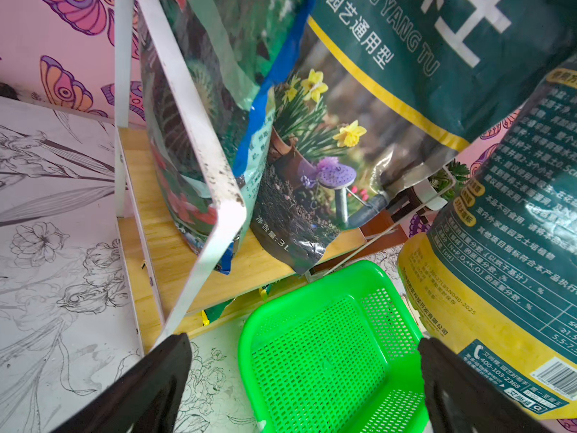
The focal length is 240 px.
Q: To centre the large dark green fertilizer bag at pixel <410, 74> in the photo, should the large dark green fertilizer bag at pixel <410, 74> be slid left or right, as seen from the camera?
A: Left.
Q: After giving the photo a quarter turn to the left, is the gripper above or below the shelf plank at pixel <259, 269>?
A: Above.
